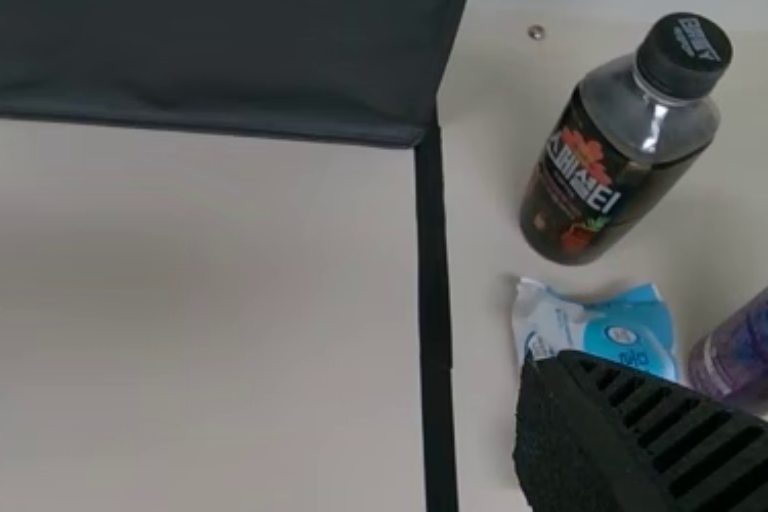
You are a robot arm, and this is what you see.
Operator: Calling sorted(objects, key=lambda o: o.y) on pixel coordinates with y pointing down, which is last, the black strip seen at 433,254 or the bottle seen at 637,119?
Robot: the black strip
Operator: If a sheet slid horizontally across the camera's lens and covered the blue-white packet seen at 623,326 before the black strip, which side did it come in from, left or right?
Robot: right
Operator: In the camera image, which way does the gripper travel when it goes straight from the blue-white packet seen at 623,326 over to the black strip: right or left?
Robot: left
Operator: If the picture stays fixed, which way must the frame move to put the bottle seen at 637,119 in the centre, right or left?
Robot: right
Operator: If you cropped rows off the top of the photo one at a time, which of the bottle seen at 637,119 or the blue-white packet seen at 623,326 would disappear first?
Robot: the bottle
